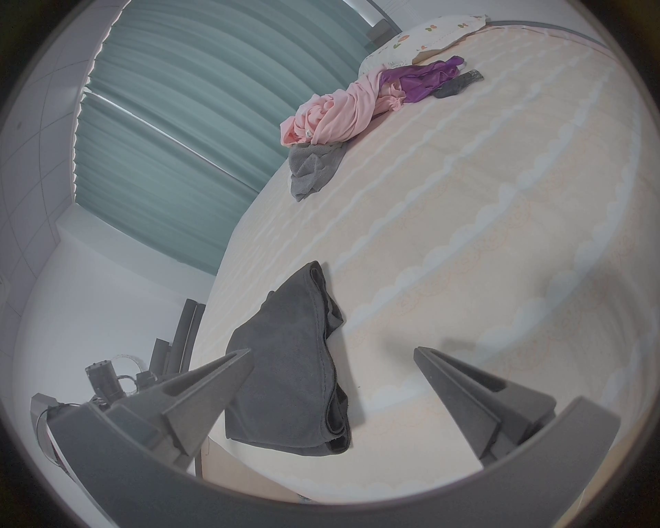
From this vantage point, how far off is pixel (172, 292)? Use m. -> 1.880 m
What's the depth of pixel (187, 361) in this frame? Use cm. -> 160.9 cm
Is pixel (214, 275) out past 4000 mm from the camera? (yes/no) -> No
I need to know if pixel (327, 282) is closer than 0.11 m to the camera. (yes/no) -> No
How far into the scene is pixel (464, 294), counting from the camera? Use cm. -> 10.6 cm
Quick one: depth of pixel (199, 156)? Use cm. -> 122.5 cm
